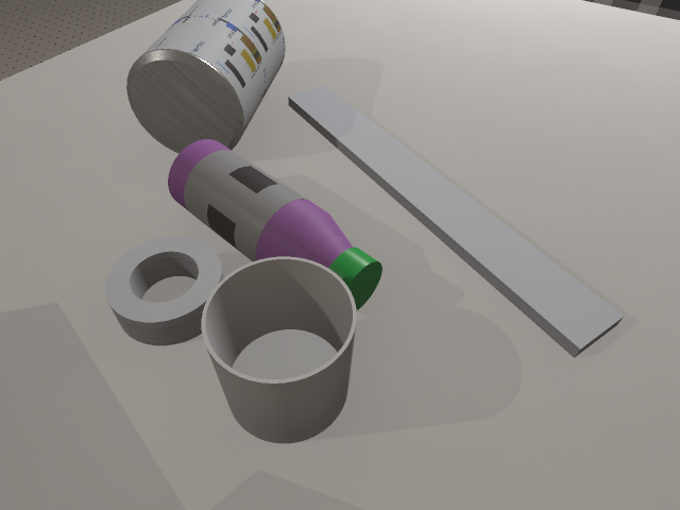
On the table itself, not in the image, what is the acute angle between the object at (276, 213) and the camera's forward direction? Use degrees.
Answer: about 49°
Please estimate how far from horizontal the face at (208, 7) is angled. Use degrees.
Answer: about 3°
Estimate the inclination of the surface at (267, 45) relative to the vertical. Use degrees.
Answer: about 22°
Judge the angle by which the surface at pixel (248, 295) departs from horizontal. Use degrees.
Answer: about 89°
